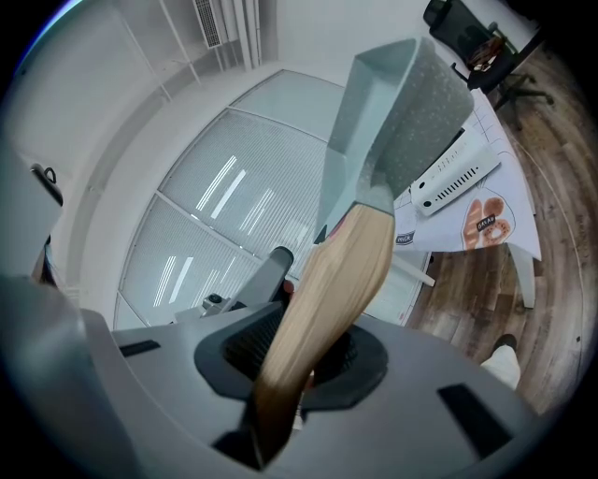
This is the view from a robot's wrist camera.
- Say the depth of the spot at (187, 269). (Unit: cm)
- Approximately 86.9 cm.
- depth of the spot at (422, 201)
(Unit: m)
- It's about 0.313 m away.
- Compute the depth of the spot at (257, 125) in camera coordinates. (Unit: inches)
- It's roughly 42.1 in from the lens.
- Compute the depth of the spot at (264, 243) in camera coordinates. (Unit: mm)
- 921 mm or so.
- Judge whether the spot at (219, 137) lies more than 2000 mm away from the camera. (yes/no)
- no
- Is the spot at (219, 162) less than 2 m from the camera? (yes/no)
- yes
